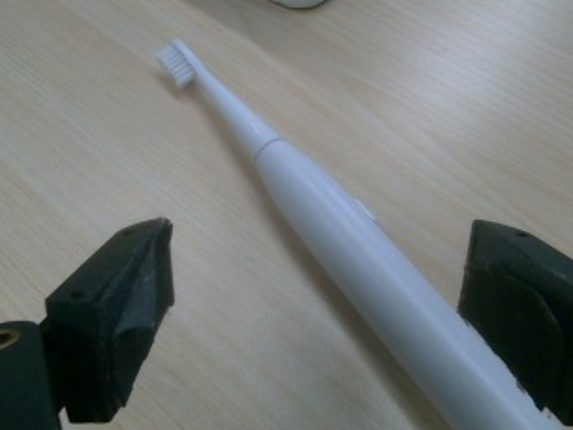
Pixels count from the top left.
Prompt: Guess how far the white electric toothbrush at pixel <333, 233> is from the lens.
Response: Approx. 14.3 centimeters

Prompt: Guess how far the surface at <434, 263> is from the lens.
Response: Approx. 16.7 centimeters

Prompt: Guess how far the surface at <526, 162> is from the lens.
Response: Approx. 20.4 centimeters

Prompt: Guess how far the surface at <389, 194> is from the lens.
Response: Approx. 18.1 centimeters

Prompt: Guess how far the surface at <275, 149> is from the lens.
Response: Approx. 16.2 centimeters

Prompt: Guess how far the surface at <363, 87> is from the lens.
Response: Approx. 21.4 centimeters

